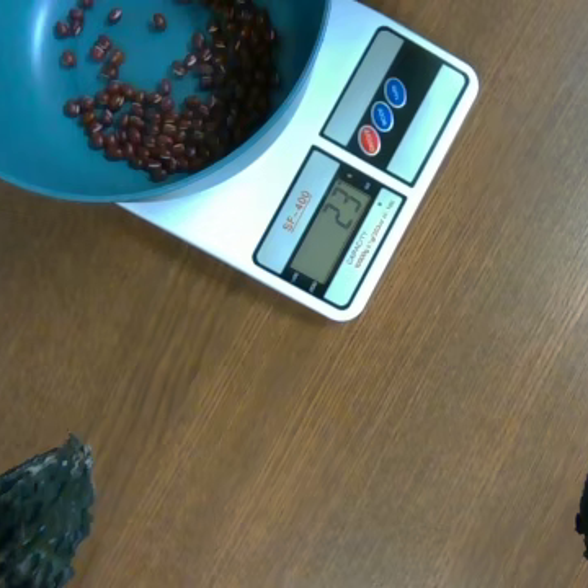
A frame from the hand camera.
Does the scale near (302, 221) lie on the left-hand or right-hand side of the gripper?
From what I can see, left.
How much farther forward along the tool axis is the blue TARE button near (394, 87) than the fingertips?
Estimated 0.226 m.
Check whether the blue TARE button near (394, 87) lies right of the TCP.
yes
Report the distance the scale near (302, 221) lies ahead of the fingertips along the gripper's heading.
The scale near (302, 221): 0.190 m.
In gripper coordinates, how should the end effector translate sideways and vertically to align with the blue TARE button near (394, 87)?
Move the gripper 0.025 m to the right and 0.048 m up.
